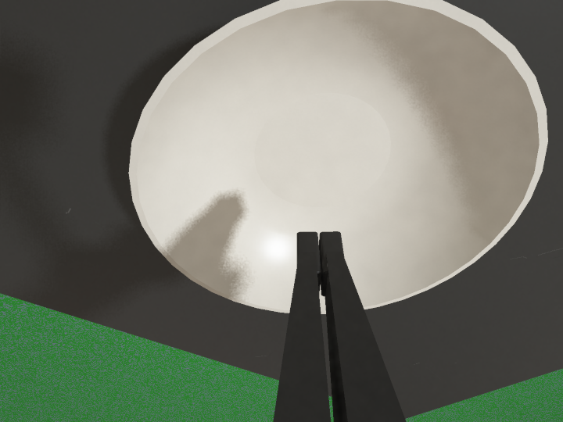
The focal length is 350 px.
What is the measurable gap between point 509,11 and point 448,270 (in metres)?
0.12

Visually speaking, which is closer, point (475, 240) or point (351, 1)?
point (351, 1)

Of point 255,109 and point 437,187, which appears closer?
point 255,109

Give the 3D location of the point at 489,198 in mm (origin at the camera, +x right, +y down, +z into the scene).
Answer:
(100, -6, 169)

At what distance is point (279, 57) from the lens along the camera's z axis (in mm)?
142

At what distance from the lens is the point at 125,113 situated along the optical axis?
17.4 centimetres

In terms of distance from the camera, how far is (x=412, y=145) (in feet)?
0.60

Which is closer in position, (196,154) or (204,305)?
(196,154)

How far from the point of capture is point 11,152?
0.19m

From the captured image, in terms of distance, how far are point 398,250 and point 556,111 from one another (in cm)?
10.6

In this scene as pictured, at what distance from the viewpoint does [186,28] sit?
0.15 meters

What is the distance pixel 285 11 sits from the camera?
0.10m

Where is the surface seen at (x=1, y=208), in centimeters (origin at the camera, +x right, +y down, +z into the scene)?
(-17.1, -0.2, 21.6)

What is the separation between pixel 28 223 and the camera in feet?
0.74

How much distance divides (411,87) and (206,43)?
95 millimetres

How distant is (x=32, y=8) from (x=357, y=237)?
7.61 inches

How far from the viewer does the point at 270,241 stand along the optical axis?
217mm
